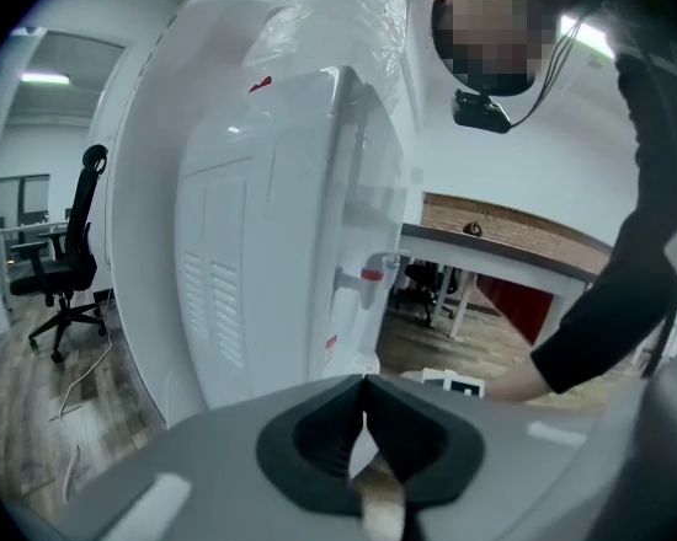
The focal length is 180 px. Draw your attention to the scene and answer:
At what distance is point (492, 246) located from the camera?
30.3cm

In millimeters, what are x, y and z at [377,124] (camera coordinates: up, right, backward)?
(132, 32, -142)

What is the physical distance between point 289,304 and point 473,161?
2.484 m

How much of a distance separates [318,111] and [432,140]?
2440 mm

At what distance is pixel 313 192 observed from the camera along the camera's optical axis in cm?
11.4

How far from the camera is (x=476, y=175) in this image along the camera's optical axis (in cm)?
164.3

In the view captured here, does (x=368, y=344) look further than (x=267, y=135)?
Yes

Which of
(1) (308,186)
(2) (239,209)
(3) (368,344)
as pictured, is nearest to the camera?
(1) (308,186)

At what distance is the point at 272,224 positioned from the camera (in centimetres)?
13.2

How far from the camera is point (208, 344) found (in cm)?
22.4

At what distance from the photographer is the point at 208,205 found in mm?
171

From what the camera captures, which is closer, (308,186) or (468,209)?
(308,186)

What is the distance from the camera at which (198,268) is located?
7.77 inches

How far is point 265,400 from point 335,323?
17.5 centimetres

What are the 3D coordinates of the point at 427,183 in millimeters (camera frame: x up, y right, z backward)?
(1023, 1010, -1908)

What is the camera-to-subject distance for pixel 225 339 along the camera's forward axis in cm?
19.6

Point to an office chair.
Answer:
(72, 263)

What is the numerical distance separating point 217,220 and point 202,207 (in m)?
0.038
